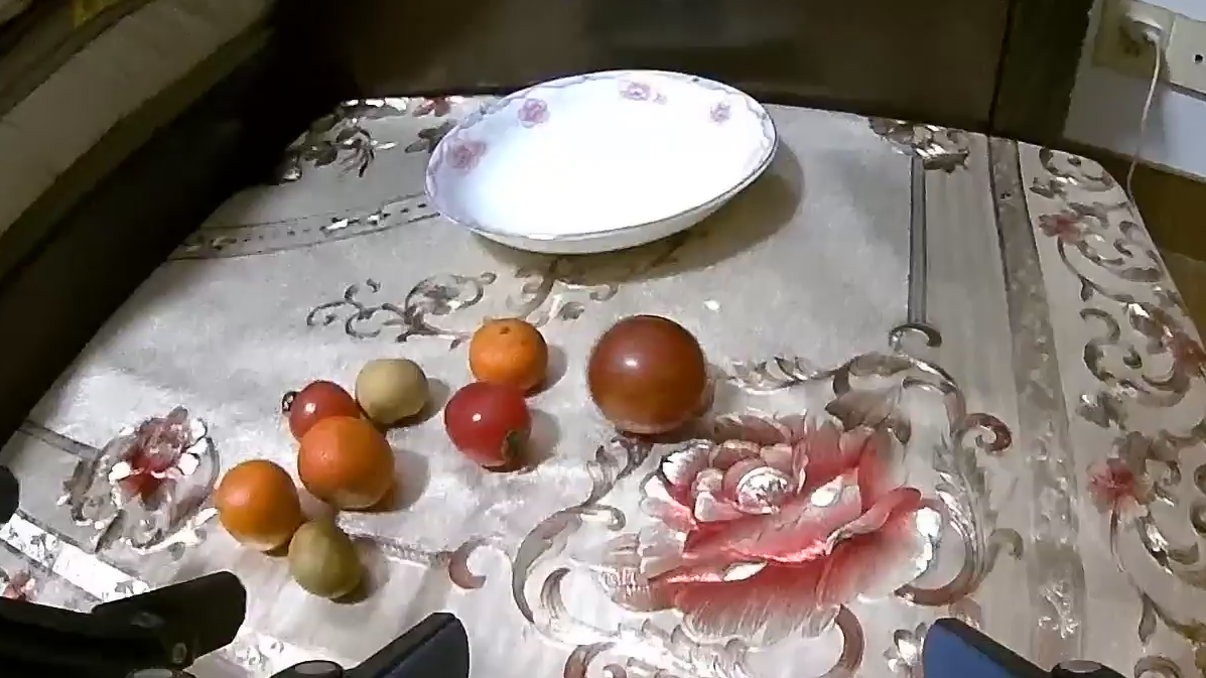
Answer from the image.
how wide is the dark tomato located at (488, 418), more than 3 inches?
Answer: no
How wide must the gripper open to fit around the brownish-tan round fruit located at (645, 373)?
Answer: About 1.6 inches.
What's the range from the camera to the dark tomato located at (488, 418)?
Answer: I'd estimate 9.8 inches.
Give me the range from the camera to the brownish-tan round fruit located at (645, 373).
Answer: About 9.7 inches.
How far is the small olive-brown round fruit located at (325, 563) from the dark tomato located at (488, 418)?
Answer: They're about 2.9 inches apart.
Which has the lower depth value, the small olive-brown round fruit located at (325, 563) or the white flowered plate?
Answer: The closer one is the small olive-brown round fruit.
